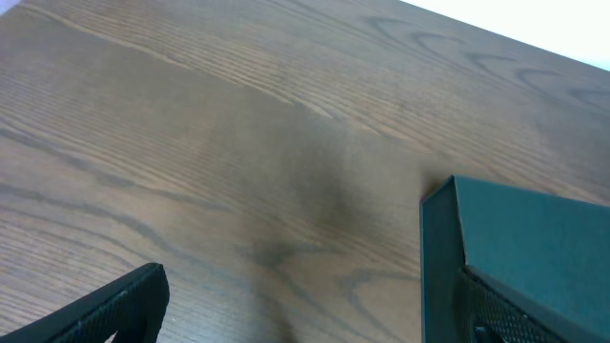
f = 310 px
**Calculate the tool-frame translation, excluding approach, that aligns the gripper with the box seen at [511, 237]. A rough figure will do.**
right by 202 mm / down by 121 mm

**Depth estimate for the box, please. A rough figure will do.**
305 mm

